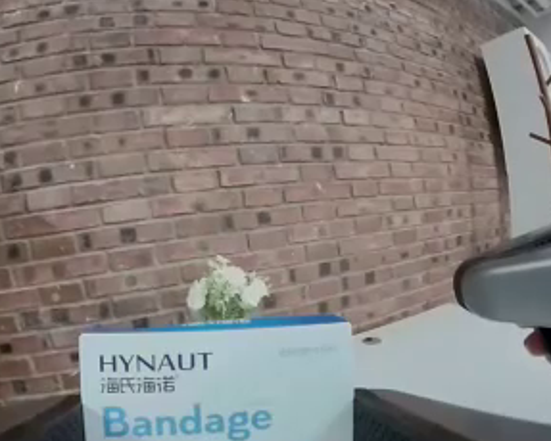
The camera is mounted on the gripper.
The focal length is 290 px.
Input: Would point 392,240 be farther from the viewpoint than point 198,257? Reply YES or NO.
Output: YES
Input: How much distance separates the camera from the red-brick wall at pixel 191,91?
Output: about 72.8 centimeters
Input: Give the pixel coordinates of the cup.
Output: I can't see the cup here.
